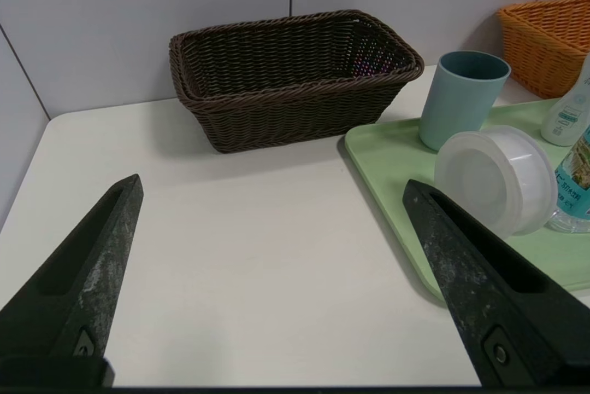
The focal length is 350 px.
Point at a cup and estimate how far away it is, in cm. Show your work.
Pixel: (461, 96)
Edges: (430, 86), (487, 115)
Size in pixels = √((487 − 430)² + (115 − 86)²) = 64 px
Physical size ≈ 7.0 cm
Depth = focal length × physical size / size in pixels = 350 × 7.0 / 64 = 38.3 cm
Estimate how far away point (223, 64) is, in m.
0.53
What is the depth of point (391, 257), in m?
0.34
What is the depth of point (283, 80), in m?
0.56
